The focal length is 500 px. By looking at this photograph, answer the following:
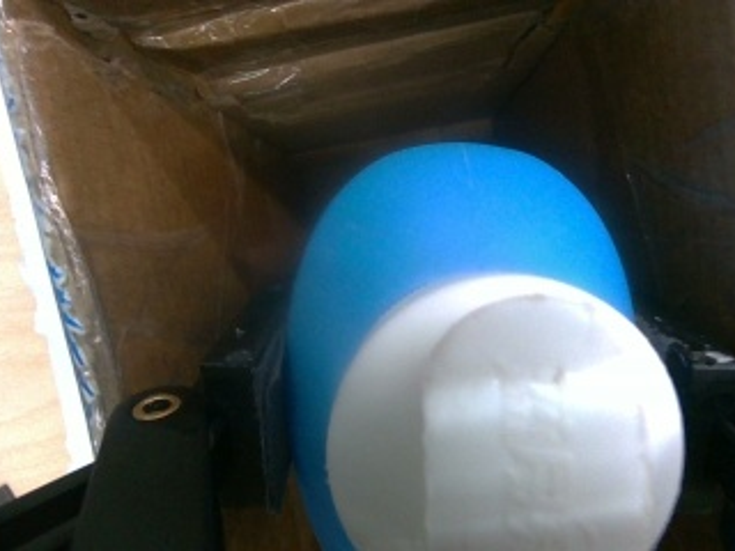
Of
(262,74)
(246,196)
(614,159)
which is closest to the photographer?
(614,159)

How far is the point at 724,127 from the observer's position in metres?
0.071

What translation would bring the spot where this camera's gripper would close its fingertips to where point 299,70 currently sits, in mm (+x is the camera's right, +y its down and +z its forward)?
(-34, -60, 15)

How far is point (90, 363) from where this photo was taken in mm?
74

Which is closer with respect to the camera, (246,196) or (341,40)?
(341,40)

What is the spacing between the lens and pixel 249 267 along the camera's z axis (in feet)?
0.455

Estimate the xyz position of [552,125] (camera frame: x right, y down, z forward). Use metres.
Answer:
(0.054, -0.044, 0.142)

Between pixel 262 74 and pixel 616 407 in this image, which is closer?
pixel 616 407

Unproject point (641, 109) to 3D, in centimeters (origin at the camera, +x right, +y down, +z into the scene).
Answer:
(5.3, -3.2, 9.2)

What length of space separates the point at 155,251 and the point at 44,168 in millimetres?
25

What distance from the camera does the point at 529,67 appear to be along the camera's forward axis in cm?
15.1

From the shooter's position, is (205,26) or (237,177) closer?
(205,26)

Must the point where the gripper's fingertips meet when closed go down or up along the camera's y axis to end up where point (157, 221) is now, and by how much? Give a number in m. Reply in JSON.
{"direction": "up", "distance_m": 0.018}

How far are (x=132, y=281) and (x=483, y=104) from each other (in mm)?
142

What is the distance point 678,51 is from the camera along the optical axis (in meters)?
0.079

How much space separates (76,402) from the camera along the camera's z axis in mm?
265

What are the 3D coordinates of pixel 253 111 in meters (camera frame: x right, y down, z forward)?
(-0.033, -0.048, 0.148)

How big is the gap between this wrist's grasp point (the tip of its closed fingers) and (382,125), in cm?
10.3

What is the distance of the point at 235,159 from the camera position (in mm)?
142

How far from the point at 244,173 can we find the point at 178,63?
0.136 feet

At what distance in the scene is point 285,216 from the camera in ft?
0.599

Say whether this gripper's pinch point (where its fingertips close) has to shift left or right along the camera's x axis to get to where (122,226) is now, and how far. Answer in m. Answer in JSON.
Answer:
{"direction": "left", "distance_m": 0.057}

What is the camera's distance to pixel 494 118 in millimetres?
200

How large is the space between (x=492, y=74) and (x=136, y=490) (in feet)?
0.475

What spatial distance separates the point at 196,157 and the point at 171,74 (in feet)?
0.060

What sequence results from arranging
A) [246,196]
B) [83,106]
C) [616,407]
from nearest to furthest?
1. [616,407]
2. [83,106]
3. [246,196]

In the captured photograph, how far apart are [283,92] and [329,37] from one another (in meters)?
0.030
